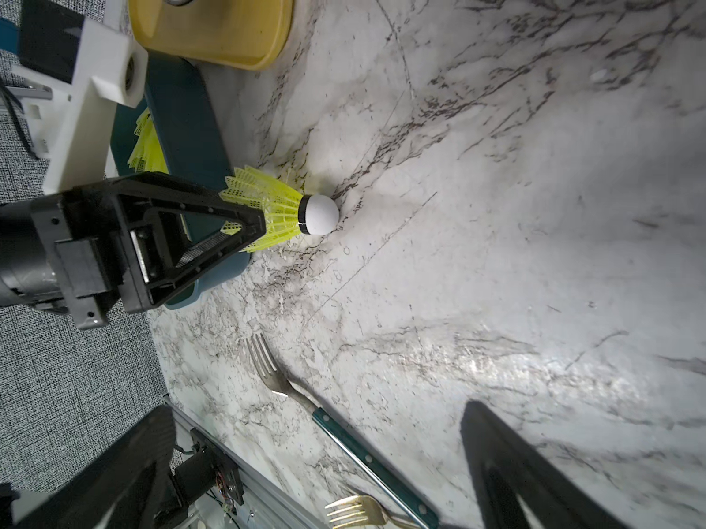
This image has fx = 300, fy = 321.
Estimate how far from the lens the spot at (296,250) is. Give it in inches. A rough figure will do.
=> about 10 in
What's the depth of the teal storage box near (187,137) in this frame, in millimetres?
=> about 250 mm
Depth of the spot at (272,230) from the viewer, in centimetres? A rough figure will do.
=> about 19 cm
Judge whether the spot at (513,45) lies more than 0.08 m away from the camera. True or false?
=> true
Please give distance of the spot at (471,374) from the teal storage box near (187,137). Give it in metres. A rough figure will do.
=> about 0.28 m
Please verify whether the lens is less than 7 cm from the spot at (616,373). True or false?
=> false
